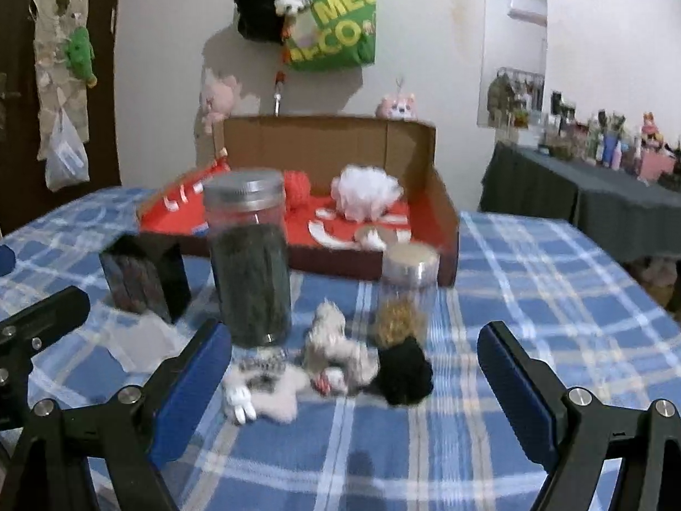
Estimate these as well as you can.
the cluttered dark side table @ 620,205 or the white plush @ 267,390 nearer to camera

The white plush

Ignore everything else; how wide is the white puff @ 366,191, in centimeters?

8.9 centimeters

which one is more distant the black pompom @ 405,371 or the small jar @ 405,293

The small jar

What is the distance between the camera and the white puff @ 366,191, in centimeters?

47.2 centimeters

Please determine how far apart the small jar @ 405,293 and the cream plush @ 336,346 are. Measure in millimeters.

60 millimeters

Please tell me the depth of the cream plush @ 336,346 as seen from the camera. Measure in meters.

0.212 meters

